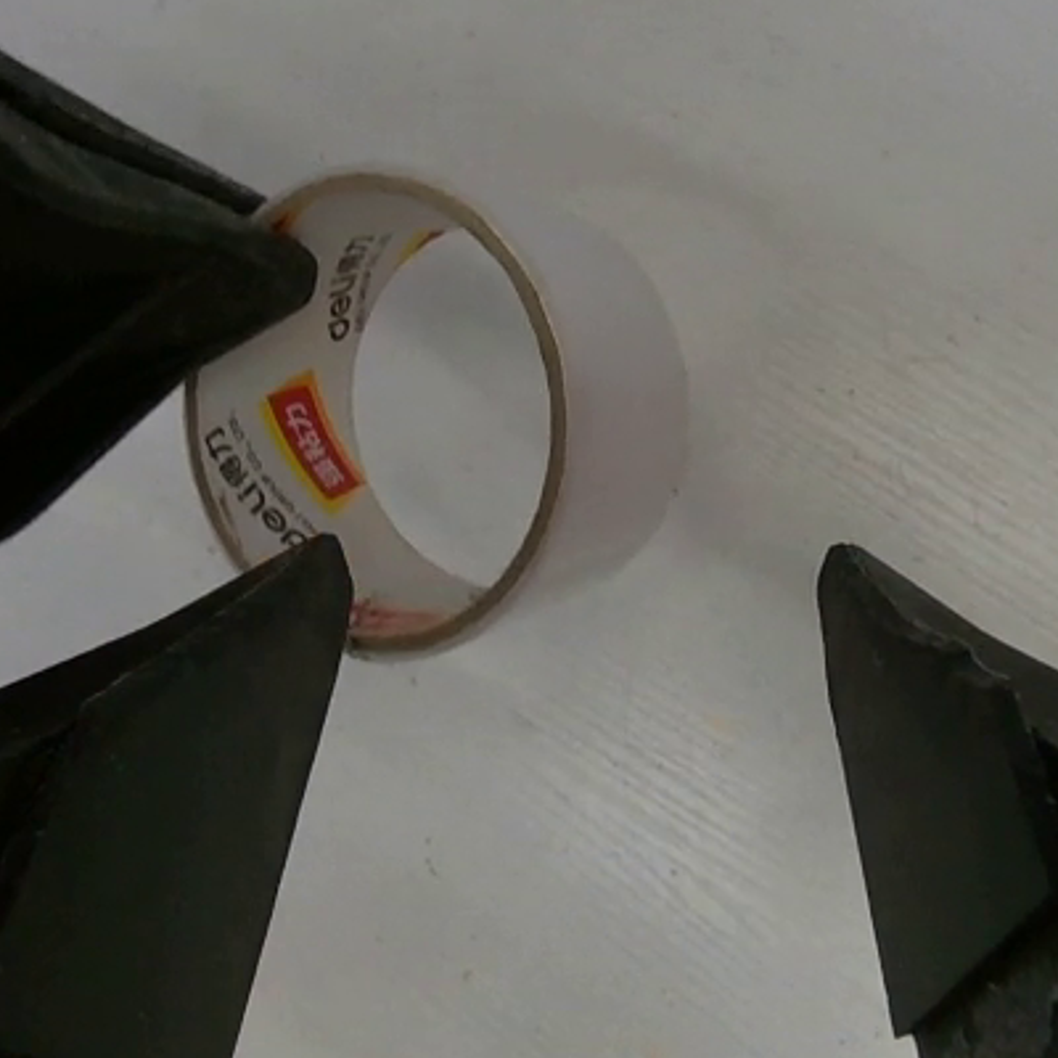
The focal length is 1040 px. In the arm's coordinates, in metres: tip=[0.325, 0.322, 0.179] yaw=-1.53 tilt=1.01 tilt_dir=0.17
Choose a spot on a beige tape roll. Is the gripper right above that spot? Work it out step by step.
Beige tape roll: at (268, 411)
Where the gripper would land: (712, 567)
Offset right in the picture ≈ -0.075 m
Offset up in the picture ≈ 0.030 m
Picture right, in the arm's axes = (cos(yaw), sin(yaw)) = (cos(-1.53), sin(-1.53)) = (0.041, -0.999)
Picture up, in the arm's axes = (-sin(yaw), cos(yaw)) = (0.999, 0.041)
Move = offset right × picture right + offset up × picture up = -0.075 × (0.041, -0.999) + 0.030 × (0.999, 0.041) = (0.027, 0.076) m
New position = tip + move = (0.325, 0.322) + (0.027, 0.076) = (0.352, 0.398) m
Length of the move = √(0.027² + 0.076²) = 0.081 m
Lined up (within 0.02 m)? 0.081 ≥ 0.02, so no
